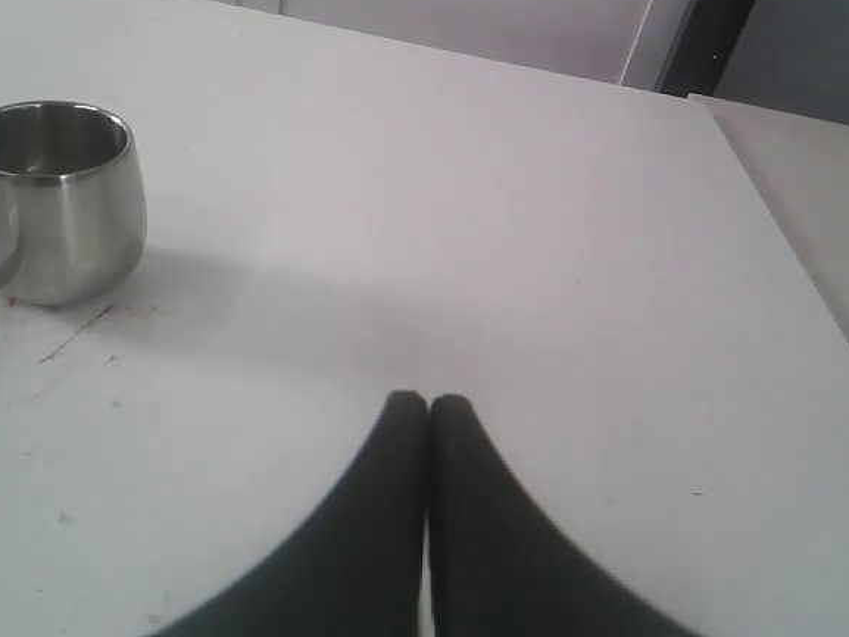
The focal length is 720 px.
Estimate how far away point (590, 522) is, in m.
0.315
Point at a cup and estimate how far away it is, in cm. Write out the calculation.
Position in the image: (56, 202)
Edge pixels: (52, 102), (52, 305)
Size in pixels = 305 - 102 = 203 px
Physical size ≈ 9.8 cm
Depth = focal length * physical size / size in pixels = 720 * 9.8 / 203 = 34.8 cm
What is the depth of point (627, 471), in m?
0.341
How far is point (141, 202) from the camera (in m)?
0.366
